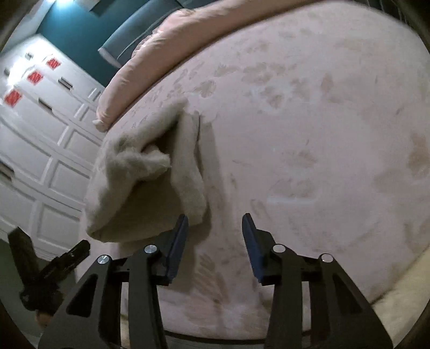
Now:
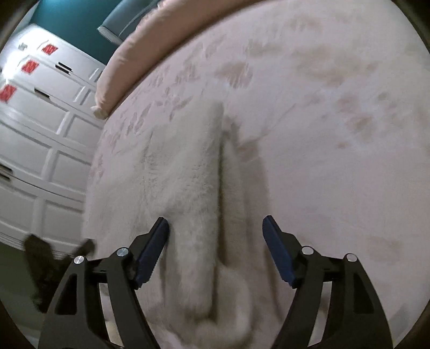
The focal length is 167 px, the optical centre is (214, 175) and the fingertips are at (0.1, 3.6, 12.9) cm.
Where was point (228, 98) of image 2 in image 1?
[200, 104]
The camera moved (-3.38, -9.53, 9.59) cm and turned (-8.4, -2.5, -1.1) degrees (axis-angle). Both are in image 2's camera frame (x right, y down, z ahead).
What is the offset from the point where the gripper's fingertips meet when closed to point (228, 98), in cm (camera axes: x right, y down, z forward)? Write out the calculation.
Match in image 1: (200, 104)
Lens distortion: too large to triangulate
Depth: about 22.4 cm
Right of the camera: about 2.0 cm
Down from the camera: about -11.2 cm
From the fingertips = (right, down, depth) - fingertips = (2.0, -11.2, 22.4) - (0.1, 3.6, 12.9) = (1.9, -14.8, 9.5) cm
Between the fingers? no
